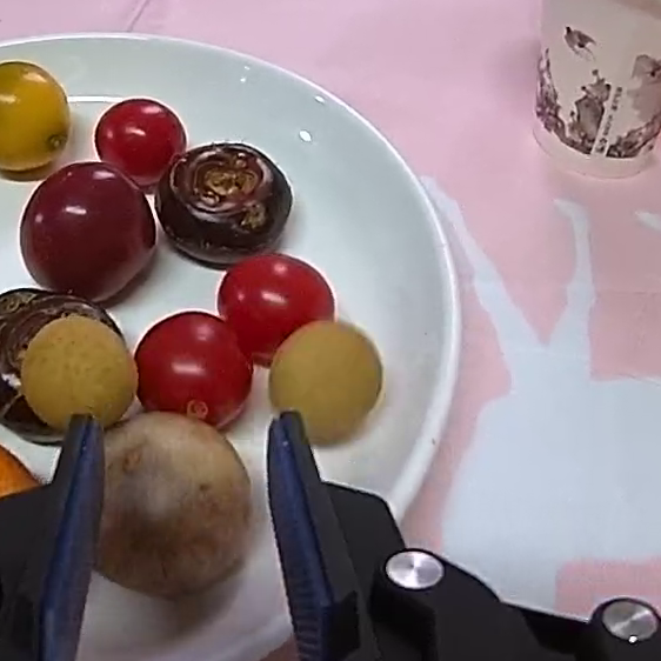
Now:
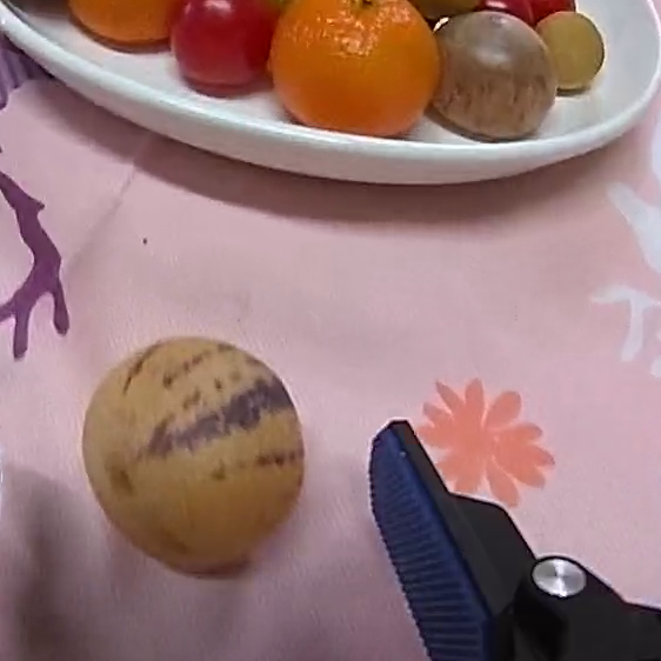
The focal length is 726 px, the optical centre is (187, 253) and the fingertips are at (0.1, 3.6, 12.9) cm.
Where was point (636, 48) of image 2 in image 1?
[428, 344]
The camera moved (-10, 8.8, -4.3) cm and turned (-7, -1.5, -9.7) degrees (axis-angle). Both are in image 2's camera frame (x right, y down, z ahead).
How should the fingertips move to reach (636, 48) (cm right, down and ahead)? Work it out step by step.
Same point in image 1: (428, 344)
Lens distortion: too large to triangulate
Estimated depth ≈ 21.1 cm
Right of the camera ≈ 15.7 cm
Down from the camera ≈ -7.2 cm
Offset = (right, down, depth) - fingertips = (15.7, -7.2, 21.1) - (0.1, 3.6, 12.9) = (15.6, -10.8, 8.2) cm
If I closed now, would that point be between the fingertips? no
